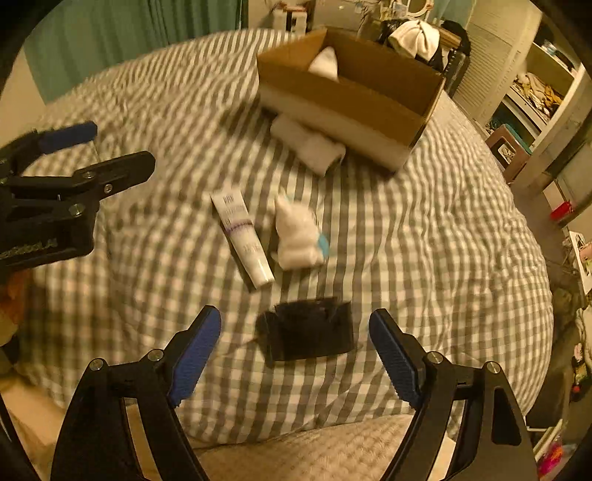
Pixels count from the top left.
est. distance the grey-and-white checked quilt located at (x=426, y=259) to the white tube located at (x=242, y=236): 7.6 inches
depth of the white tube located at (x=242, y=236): 8.1 inches
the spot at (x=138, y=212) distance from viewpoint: 8.0 inches
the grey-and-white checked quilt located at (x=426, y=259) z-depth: 8.7 inches
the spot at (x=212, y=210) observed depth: 8.9 inches
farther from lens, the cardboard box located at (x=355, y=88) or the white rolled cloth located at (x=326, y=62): the white rolled cloth
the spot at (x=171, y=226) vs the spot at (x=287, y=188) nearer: the spot at (x=171, y=226)
